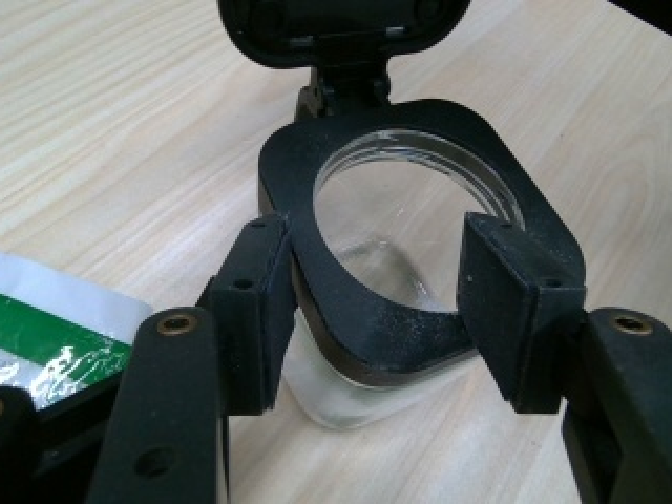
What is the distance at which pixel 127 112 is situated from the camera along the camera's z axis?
0.225 m

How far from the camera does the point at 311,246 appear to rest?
99 mm

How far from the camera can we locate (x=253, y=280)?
7.3cm

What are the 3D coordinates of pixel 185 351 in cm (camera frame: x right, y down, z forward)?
(-2.0, 1.3, 6.2)

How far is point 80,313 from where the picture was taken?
0.116 meters

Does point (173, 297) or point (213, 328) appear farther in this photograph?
point (173, 297)

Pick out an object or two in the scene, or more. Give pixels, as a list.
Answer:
- clear jar (408, 225)

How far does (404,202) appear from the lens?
226 mm

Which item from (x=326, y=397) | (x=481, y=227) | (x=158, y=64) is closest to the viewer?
(x=481, y=227)

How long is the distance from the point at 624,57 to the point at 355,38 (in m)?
0.304

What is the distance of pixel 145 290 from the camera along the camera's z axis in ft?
0.594

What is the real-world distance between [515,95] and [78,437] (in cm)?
29.6

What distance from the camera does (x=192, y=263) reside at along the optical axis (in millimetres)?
190

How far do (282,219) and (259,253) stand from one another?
1.6 centimetres

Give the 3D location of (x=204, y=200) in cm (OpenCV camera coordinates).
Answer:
(-5.9, -2.3, 20.7)

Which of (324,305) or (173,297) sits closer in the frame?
(324,305)

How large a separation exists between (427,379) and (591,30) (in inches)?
14.22

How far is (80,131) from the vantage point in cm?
21.5
